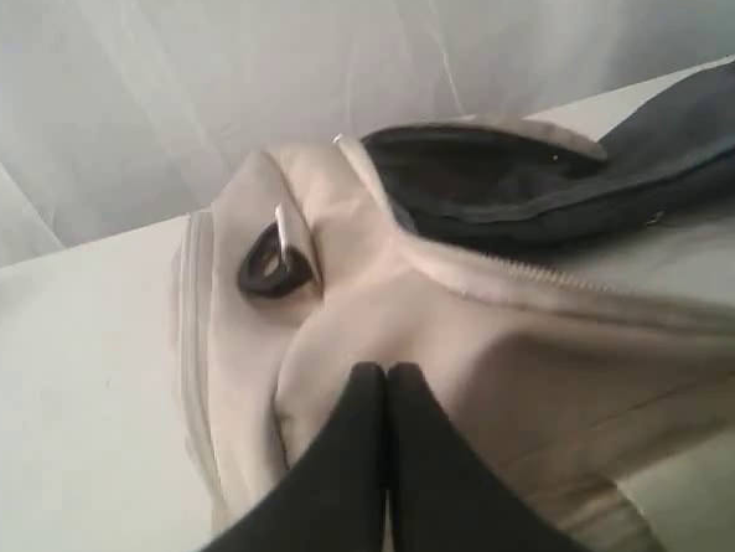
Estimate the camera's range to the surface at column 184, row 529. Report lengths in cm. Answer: 35.9
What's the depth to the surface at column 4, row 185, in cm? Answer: 77.3
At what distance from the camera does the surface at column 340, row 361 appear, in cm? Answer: 15.2
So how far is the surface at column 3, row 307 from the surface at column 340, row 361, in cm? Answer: 59.9
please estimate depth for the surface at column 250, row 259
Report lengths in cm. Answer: 23.5
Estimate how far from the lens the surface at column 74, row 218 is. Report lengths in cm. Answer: 80.4
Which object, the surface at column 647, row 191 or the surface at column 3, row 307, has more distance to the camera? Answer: surface at column 3, row 307
